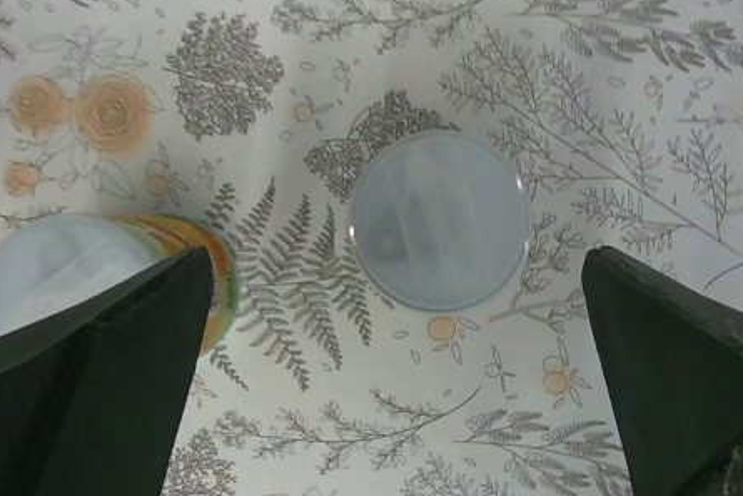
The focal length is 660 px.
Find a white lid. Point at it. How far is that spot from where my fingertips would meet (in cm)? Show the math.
Where the fingertips would meet: at (398, 264), depth ≈ 14.9 cm
White lid: at (441, 216), depth ≈ 23.9 cm
Ahead = object depth - fingertip depth = 23.9 - 14.9 = 9.0 cm
Right of the fingertips ≈ 1.5 cm
Down from the fingertips ≈ -0.6 cm
Total distance = √(ahead² + right² + down²) = √(9.0² + 1.5² + (-0.6)²) = 9.1 cm
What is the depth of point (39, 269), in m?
0.24
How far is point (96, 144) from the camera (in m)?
0.33
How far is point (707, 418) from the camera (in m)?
0.09
